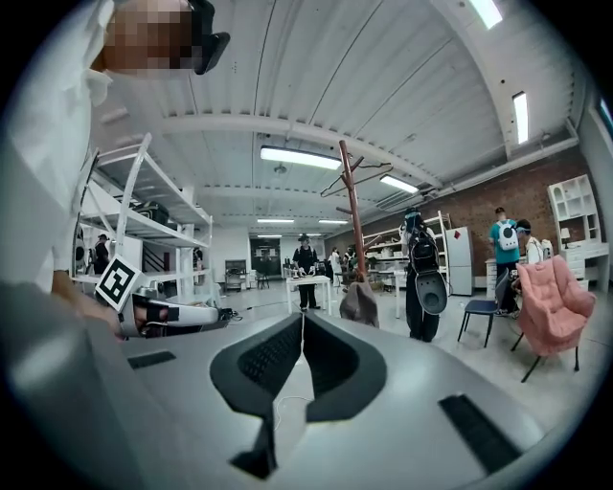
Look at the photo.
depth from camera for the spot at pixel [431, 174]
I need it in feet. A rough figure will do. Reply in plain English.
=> The distance between the camera and the spot at pixel [431, 174] comes out to 9 ft.
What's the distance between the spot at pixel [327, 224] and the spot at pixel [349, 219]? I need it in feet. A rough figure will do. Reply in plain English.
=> The spot at pixel [349, 219] lies at a distance from the spot at pixel [327, 224] of about 3 ft.
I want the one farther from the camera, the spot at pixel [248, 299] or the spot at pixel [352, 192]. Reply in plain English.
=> Between the spot at pixel [248, 299] and the spot at pixel [352, 192], the greater distance from the camera belongs to the spot at pixel [248, 299].
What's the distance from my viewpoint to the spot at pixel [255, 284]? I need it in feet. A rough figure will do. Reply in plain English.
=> The depth at the spot at pixel [255, 284] is 17 ft.
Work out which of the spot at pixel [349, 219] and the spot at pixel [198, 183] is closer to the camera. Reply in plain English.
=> Out of the spot at pixel [349, 219] and the spot at pixel [198, 183], closest to the camera is the spot at pixel [198, 183].
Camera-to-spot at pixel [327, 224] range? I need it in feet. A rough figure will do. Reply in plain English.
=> The spot at pixel [327, 224] appears at a camera distance of 18 ft.
